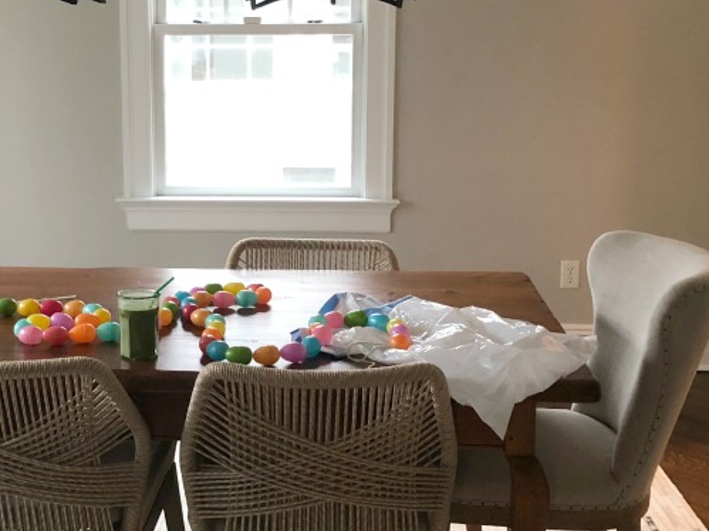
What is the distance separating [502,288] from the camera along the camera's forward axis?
2.64 meters

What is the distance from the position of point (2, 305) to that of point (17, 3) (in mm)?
2020

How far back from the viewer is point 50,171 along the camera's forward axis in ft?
13.4

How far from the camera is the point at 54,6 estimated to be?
3.93m

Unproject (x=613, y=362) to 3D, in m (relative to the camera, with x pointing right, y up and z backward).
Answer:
(0.57, -0.21, -2.45)

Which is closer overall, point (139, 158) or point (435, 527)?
point (435, 527)

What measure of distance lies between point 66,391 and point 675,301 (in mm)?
1155

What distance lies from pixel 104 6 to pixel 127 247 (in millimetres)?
957

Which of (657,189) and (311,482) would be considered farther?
(657,189)

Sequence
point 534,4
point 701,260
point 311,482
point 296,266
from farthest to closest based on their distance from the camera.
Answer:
point 534,4 → point 296,266 → point 701,260 → point 311,482

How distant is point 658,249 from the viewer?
2406 millimetres

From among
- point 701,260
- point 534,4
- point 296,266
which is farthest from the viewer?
point 534,4

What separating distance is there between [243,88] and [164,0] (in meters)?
0.46

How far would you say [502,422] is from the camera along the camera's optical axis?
1968 mm

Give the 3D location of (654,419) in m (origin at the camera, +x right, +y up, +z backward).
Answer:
(0.58, -0.30, -2.18)

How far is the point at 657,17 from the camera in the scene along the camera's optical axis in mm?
4046

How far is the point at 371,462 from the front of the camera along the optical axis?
1.81m

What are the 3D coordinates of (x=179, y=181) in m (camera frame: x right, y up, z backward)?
(-0.71, 0.34, -4.21)

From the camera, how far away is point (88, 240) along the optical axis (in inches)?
164

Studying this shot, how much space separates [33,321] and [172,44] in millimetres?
2161

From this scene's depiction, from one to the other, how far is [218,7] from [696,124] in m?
1.87

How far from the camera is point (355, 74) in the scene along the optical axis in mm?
4100

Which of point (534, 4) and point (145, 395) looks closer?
point (145, 395)
